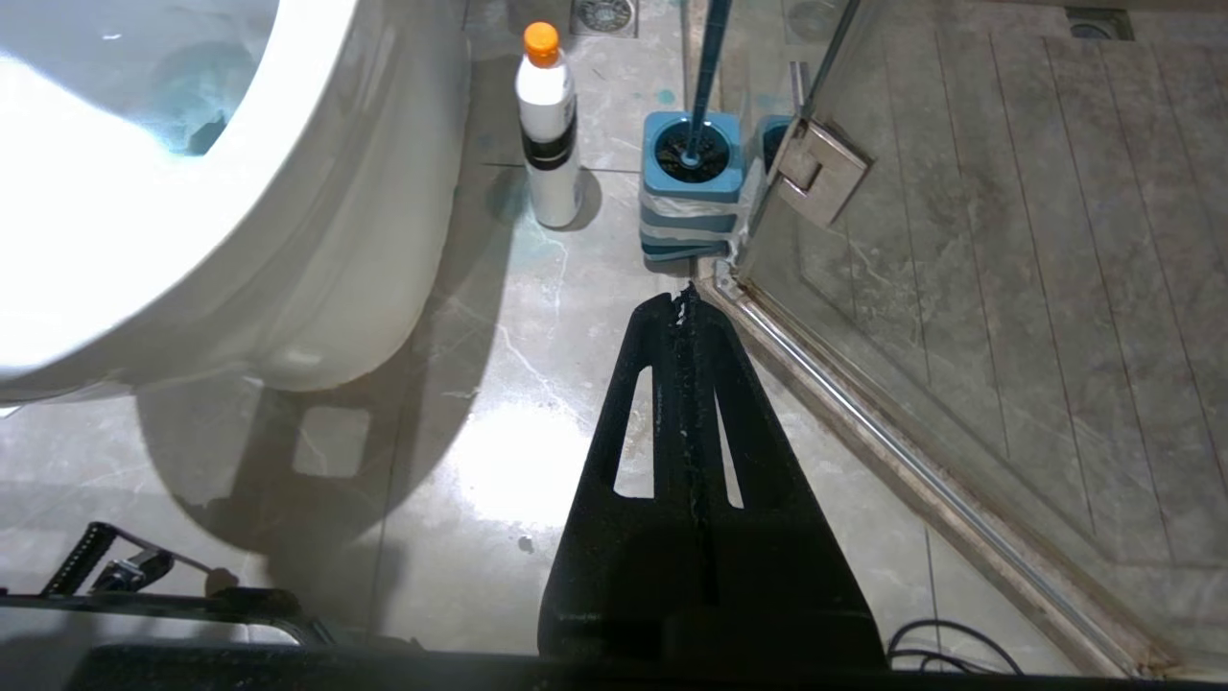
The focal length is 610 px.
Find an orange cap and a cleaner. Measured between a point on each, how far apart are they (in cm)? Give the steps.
Orange cap: at (539, 35), depth ≈ 54.3 cm
Cleaner: at (543, 78), depth ≈ 56.8 cm
Difference in the image plane ≈ 2.8 cm
Depth difference = 56.8 − 54.3 = 2.5 cm
Distance = √(difference in the image plane² + depth difference²) = √(2.8² + 2.5²) = 3.8 cm
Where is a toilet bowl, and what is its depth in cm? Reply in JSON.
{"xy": [232, 131], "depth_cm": 35.0}
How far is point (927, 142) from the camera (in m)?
0.381
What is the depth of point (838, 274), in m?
0.540
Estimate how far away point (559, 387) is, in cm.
71.3
